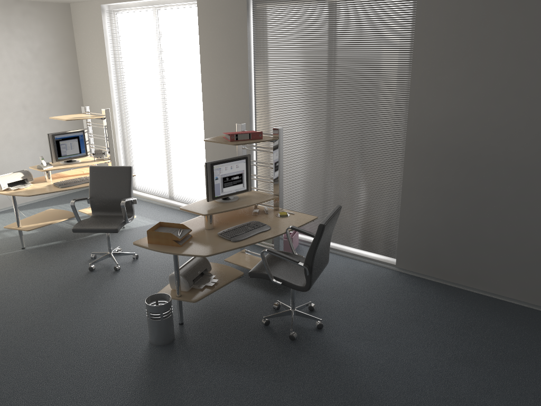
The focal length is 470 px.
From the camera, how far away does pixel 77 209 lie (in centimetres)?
713

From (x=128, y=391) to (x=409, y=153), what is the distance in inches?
130

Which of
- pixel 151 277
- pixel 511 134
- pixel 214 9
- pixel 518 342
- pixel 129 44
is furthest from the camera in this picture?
pixel 129 44

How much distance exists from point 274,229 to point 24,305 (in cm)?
250

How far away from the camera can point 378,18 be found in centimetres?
456

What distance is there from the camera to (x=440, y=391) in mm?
3275

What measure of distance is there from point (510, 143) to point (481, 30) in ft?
3.28

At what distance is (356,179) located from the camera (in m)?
5.17

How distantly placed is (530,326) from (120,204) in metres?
4.26

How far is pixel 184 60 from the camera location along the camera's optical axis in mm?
6283

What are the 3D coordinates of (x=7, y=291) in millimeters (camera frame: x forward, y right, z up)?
(4711, -2648, -890)

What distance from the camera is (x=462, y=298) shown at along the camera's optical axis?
176 inches

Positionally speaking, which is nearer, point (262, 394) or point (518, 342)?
point (262, 394)

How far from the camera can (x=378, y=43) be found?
464cm

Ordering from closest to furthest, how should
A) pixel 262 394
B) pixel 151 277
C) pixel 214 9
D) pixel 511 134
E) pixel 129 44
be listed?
pixel 262 394, pixel 511 134, pixel 151 277, pixel 214 9, pixel 129 44

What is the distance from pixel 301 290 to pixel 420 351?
3.46 ft

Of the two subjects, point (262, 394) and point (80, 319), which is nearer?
point (262, 394)

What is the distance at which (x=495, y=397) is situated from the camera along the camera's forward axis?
322cm

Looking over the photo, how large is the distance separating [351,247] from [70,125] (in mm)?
5142

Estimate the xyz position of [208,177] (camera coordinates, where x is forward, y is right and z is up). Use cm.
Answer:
(432, -57, 23)

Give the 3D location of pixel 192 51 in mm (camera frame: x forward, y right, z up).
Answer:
(6148, -1023, 1993)

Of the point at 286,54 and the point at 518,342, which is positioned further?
the point at 286,54

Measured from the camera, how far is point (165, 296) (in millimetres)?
3902
